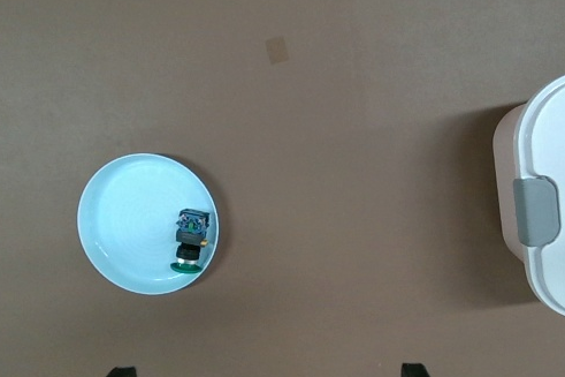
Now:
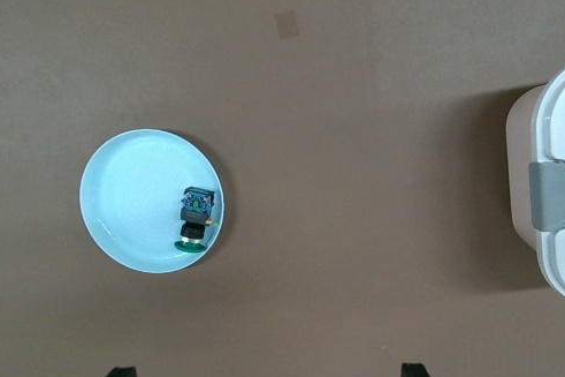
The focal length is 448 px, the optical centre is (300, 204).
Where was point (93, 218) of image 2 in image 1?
[91, 242]
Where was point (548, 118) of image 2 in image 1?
[529, 135]
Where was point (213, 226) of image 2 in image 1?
[208, 247]
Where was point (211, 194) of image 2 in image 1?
[205, 215]
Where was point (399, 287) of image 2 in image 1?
[394, 304]
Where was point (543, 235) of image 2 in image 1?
[530, 250]
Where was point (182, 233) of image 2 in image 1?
[178, 254]
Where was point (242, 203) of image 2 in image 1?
[236, 224]
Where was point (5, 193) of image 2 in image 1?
[5, 218]
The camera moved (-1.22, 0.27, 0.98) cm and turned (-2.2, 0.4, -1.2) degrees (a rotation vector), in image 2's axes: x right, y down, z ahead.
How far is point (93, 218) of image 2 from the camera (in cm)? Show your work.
Same point in image 1: (91, 242)
Lens distortion: small
Corrected for the turn = (91, 242) rotated by (2.2, -0.4, 1.2) degrees = (87, 220)
Disparity in x = 87 - 93 = -6 px, too small to triangulate
Depth ≈ 57.6 cm
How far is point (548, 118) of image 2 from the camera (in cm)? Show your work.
Same point in image 1: (529, 135)
Lens distortion: small
Corrected for the turn = (529, 135) rotated by (2.2, -0.4, 1.2) degrees = (528, 122)
Disparity in x = 528 - 548 = -20 px
Pixels from centre = 528 - 300 = 228 px
Depth = (focal length * move right - pixels from centre * move ahead) / disparity = (448 * (-1.22) - 228 * 0.98) / (-20) = (-546.56 - 223.44) / (-20) = -770 / (-20) = 38.5 cm
